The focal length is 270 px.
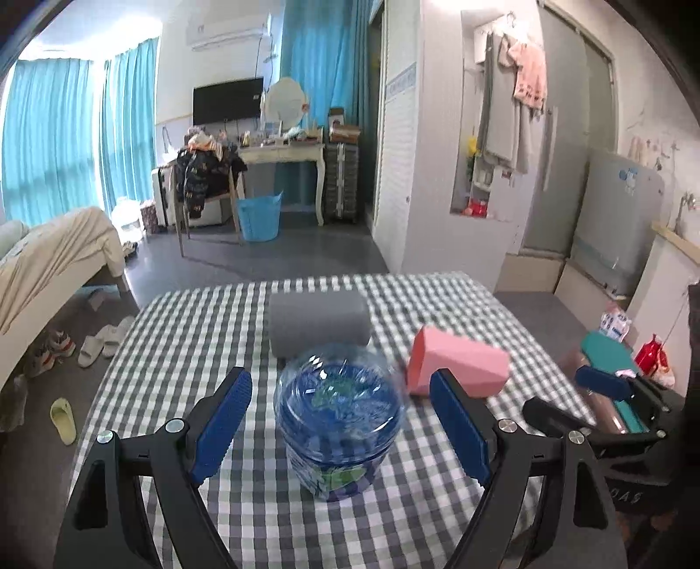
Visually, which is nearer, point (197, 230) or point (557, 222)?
point (557, 222)

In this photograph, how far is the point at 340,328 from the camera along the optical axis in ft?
0.871

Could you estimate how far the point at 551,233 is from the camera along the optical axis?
126.2 cm

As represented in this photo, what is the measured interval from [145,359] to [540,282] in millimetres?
1967

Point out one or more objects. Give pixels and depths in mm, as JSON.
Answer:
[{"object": "blue cup", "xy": [341, 419], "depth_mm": 116}, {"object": "checked desk", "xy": [184, 332], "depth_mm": 315}]

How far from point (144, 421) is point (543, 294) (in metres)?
2.036

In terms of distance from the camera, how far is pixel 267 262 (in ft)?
5.510

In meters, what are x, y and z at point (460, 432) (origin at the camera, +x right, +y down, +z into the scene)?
(0.041, 0.045, 0.077)

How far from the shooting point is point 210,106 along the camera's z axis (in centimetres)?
188.6

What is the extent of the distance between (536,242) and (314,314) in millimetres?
1650

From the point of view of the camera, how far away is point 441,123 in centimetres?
90.5

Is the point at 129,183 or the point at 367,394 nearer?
the point at 367,394

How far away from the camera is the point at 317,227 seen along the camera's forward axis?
2240 millimetres

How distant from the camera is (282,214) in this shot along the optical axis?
8.253ft

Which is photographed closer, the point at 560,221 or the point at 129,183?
the point at 560,221

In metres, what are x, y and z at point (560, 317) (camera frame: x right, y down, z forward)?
(1.365, 0.104, 1.251)

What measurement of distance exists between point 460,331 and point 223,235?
7.057 ft

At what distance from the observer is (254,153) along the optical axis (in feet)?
6.214
